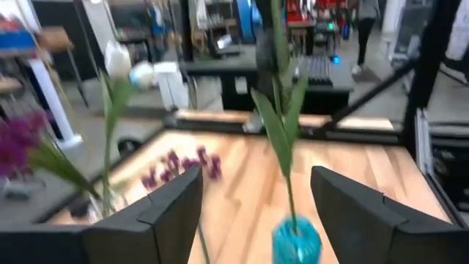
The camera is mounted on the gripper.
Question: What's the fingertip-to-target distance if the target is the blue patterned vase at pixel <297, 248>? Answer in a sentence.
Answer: The blue patterned vase at pixel <297, 248> is located 177 millimeters from the end effector's fingertips.

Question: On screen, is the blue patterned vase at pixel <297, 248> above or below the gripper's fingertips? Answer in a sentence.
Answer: The blue patterned vase at pixel <297, 248> appears below the gripper's fingertips in the photo.

